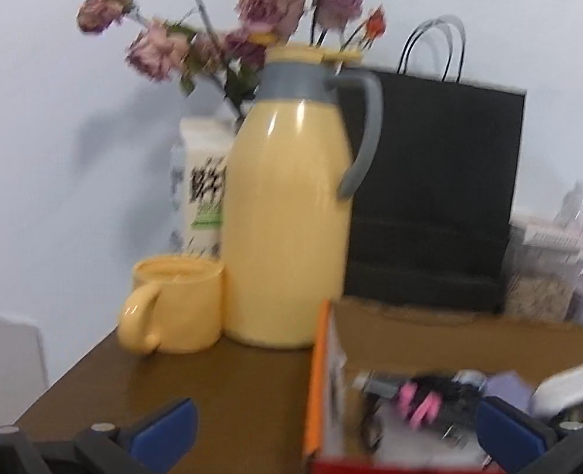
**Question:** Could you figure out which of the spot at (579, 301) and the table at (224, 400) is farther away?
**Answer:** The spot at (579, 301).

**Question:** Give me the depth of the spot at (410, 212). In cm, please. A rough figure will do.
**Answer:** Approx. 56 centimeters.

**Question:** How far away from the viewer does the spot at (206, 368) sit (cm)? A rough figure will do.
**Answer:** Approx. 39 centimeters.

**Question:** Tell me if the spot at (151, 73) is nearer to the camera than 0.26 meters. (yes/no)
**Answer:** No.

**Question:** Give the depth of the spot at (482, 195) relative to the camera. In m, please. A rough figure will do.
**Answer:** Approx. 0.53 meters.

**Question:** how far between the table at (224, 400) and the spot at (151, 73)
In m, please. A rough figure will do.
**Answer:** Approx. 0.35 meters.

